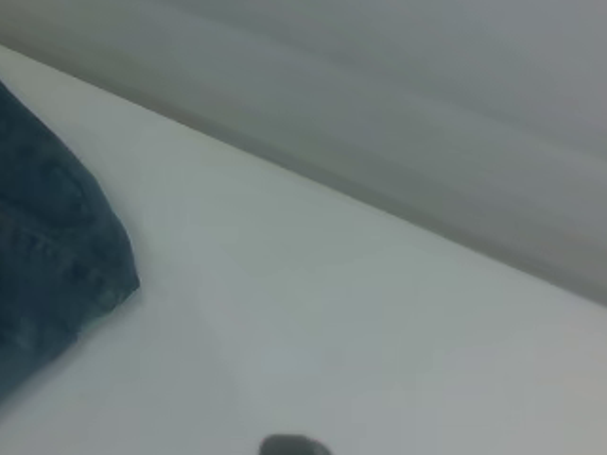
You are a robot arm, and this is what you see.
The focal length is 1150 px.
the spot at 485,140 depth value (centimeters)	73.7
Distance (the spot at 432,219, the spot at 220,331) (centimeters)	16.5
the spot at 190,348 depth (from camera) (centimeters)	66.5
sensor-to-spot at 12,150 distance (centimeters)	70.1
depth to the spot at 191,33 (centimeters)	76.9
